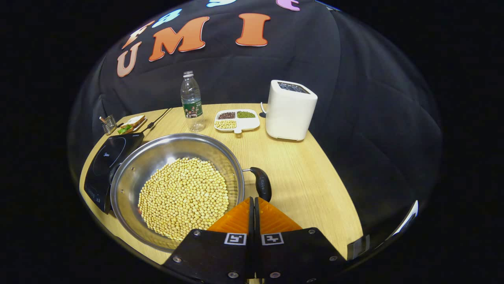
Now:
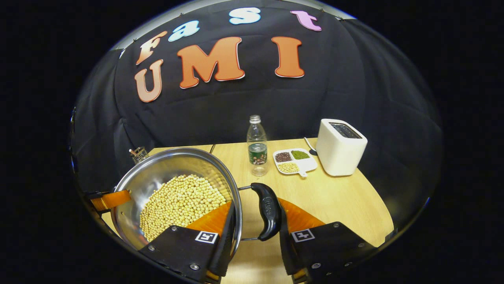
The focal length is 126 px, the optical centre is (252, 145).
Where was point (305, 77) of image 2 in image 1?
[268, 46]
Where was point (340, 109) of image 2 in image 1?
[306, 78]
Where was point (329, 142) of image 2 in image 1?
[273, 100]
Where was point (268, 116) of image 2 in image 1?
[224, 81]
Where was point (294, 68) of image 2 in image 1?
[257, 38]
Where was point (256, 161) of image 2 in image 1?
[188, 114]
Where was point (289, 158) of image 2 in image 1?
[233, 117]
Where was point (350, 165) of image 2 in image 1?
[297, 127]
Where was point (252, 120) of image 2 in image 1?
[184, 74]
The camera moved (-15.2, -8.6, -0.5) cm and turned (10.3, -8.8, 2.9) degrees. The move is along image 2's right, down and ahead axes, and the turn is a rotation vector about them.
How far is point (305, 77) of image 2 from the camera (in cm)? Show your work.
In image 1: (268, 46)
Lens distortion: too large to triangulate
Depth ≈ 53.9 cm
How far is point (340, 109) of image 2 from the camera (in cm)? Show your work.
In image 1: (306, 78)
Lens distortion: too large to triangulate
Depth ≈ 61.6 cm
